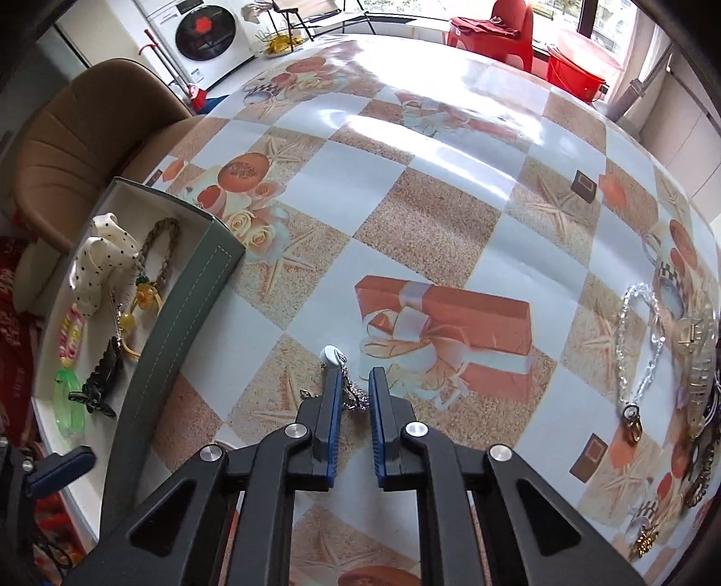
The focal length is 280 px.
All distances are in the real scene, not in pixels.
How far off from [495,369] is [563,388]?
43 millimetres

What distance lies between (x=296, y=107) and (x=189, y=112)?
582 mm

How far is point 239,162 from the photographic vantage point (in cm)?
19.0

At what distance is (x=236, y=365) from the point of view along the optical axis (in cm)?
14.2

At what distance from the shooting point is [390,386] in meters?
0.126

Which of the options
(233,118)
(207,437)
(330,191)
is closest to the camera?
(207,437)

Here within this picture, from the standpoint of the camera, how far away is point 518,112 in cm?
15.5

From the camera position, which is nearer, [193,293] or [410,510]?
[410,510]

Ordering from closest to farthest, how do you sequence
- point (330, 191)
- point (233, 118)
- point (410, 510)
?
point (410, 510) < point (330, 191) < point (233, 118)

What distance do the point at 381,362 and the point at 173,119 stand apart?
2.577ft

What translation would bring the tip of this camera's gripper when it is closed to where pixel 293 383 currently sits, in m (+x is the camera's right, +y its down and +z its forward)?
(-0.031, 0.002, 0.005)

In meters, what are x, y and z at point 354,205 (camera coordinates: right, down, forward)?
(0.001, -0.061, 0.157)

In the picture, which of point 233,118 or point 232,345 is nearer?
point 232,345

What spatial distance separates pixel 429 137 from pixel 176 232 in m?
0.196

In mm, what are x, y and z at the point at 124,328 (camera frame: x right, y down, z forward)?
(-165, 15, 149)

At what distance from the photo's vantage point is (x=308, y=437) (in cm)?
7.6

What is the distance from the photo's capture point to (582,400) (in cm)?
10.4

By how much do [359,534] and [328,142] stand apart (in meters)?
0.247

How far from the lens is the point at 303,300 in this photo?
0.479 feet

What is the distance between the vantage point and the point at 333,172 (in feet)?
0.550

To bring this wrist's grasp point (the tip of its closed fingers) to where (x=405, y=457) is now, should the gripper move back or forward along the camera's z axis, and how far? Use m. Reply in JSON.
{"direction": "back", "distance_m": 0.057}

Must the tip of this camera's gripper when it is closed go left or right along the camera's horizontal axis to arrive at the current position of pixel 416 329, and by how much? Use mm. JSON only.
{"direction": "right", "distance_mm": 29}

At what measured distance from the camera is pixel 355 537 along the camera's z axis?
0.345ft

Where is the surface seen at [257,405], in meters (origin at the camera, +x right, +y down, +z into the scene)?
(-0.051, 0.052, 0.134)

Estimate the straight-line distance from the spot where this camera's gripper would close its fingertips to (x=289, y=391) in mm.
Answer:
34

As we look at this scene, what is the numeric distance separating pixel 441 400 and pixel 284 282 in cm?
10.3

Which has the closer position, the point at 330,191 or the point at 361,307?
the point at 361,307
